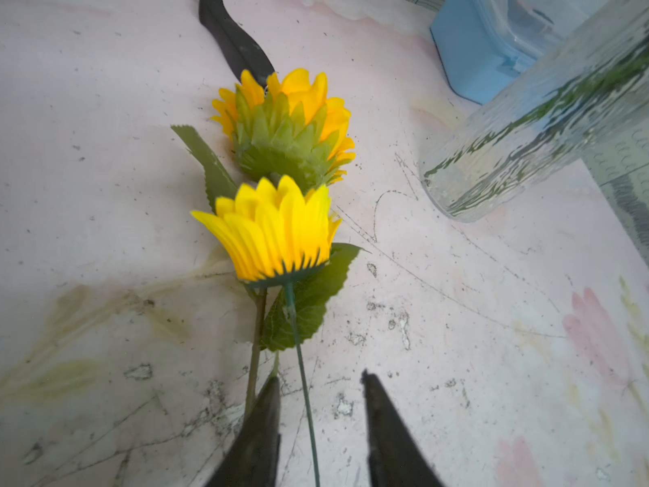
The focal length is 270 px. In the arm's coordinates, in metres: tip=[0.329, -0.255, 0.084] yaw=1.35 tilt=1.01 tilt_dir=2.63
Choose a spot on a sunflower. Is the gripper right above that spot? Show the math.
Sunflower: at (273, 227)
Going straight down, the gripper lands at: (273, 391)
Offset right in the image ≈ -0.025 m
Offset up in the image ≈ 0.051 m
Image right, in the arm's axes = (cos(yaw), sin(yaw)) = (cos(1.35), sin(1.35)) = (0.219, 0.976)
Image up, in the arm's axes = (-sin(yaw), cos(yaw)) = (-0.976, 0.219)
Move = offset right × image right + offset up × image up = -0.025 × (0.219, 0.976) + 0.051 × (-0.976, 0.219) = (-0.055, -0.013) m
New position = tip + move = (0.329, -0.255) + (-0.055, -0.013) = (0.274, -0.268) m
Distance to move = √((-0.055)² + (-0.013)²) = 0.057 m
Lined up (within 0.02 m)? 0.057 ≥ 0.02, so no
